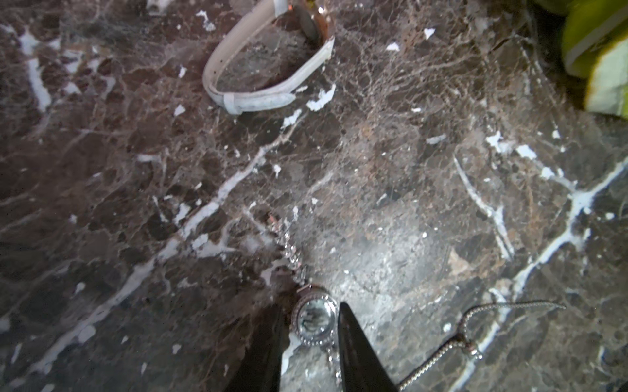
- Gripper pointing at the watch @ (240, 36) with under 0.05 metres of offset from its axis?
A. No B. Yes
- A.
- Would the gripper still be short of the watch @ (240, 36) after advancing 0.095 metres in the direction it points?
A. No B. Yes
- A.
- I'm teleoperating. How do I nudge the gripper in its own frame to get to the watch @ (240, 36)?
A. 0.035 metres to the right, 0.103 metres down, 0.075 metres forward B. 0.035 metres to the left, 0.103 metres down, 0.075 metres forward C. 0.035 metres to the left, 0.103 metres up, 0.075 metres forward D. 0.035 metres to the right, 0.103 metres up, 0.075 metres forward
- C.
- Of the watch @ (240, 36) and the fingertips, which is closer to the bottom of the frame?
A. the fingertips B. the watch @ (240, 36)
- A.
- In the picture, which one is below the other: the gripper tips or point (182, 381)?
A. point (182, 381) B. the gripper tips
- A.
